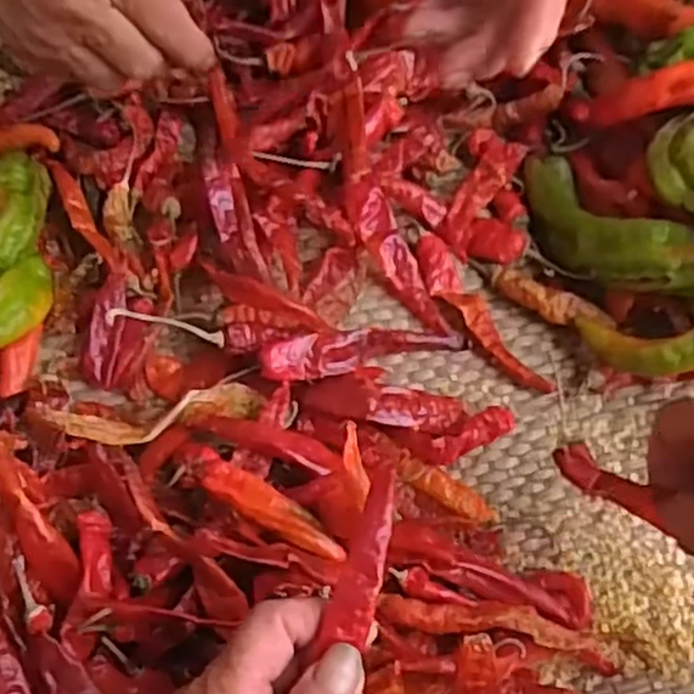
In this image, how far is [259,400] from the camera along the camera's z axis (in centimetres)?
40.8

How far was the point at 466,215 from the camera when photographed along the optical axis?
18.71 inches

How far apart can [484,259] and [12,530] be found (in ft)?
0.926

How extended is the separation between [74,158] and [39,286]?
9.1 centimetres

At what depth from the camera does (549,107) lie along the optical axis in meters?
0.494

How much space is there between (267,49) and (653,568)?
34.5 cm

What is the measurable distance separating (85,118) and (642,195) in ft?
0.983

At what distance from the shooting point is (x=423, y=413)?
40.6cm

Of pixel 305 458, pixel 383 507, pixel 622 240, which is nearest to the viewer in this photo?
pixel 383 507

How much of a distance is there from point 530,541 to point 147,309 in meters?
0.226

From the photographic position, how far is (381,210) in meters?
0.450

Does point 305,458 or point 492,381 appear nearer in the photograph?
point 305,458

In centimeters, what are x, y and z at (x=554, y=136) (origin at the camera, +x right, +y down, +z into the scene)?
(11.2, -11.0, 49.4)

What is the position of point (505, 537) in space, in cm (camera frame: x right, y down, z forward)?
(7.7, 9.5, 40.3)

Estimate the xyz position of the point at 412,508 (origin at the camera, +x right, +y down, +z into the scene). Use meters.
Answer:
(0.032, 0.080, 0.401)

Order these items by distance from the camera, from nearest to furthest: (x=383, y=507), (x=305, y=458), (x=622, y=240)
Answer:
(x=383, y=507) < (x=305, y=458) < (x=622, y=240)

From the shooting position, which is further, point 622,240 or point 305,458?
point 622,240

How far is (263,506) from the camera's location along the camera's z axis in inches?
13.49

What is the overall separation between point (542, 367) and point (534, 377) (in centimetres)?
1.3

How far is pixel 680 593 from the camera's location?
1.311 ft

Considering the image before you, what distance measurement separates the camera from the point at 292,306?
15.79 inches

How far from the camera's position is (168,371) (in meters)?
0.425
